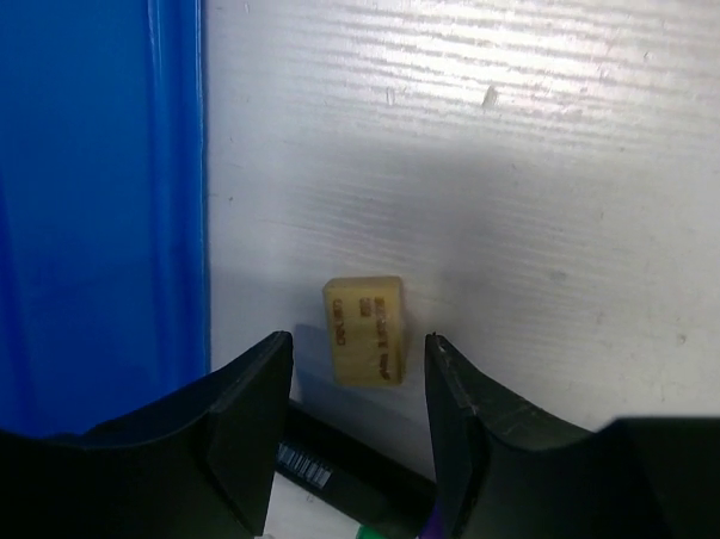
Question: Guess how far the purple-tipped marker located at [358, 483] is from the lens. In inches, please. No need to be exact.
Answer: about 6 inches

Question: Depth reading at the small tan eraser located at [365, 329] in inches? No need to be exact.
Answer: about 6 inches

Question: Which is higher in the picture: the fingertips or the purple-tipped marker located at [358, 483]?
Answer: the fingertips

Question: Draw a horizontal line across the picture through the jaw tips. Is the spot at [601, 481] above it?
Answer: no

